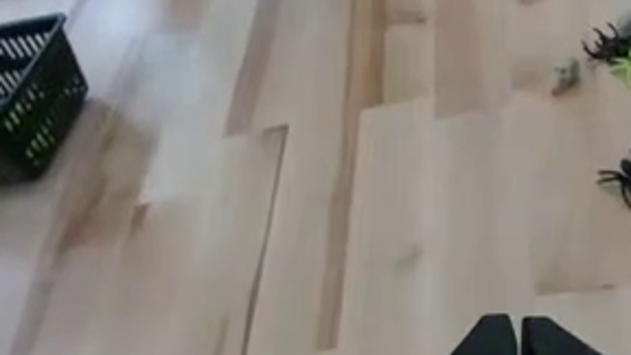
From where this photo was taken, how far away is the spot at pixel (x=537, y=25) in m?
Around 0.405 meters.

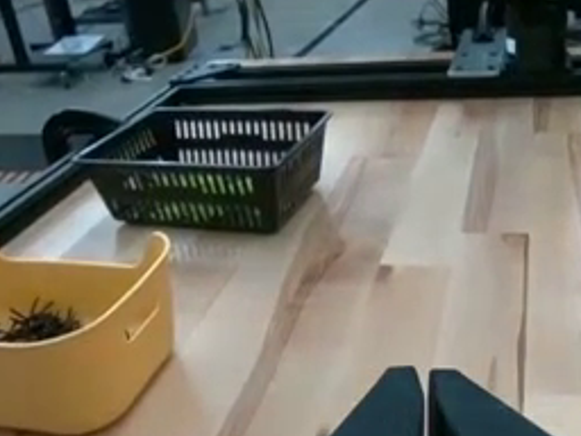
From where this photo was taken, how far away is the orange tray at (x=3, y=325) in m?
Around 0.419 meters.

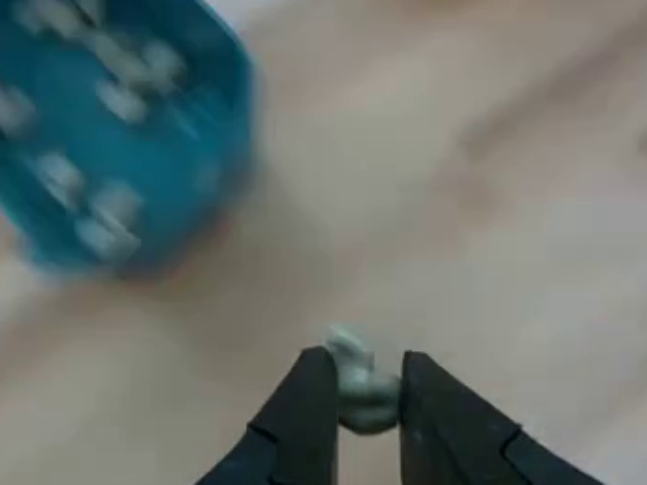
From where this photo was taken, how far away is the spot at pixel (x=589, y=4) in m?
Around 0.267 meters.

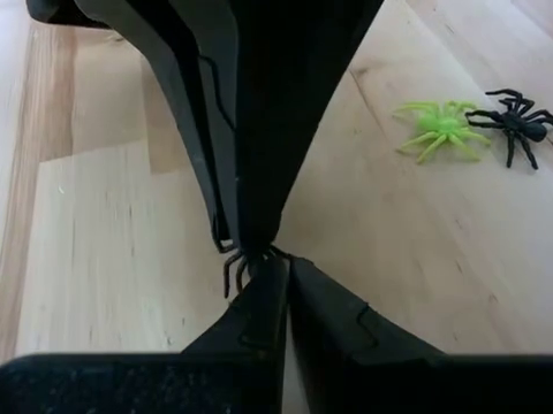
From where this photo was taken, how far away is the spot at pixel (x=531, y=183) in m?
Around 0.124 meters.

